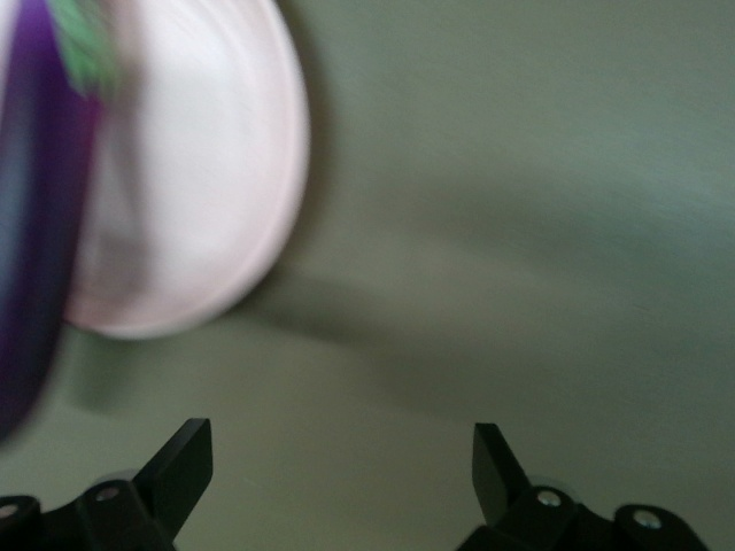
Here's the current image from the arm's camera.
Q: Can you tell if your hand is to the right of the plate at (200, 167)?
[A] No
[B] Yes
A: [B]
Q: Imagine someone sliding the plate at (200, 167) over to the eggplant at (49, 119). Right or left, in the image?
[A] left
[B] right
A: [A]
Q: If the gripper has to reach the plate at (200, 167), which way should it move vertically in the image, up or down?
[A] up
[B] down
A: [A]
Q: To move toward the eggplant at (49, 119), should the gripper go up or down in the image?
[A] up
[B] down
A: [A]
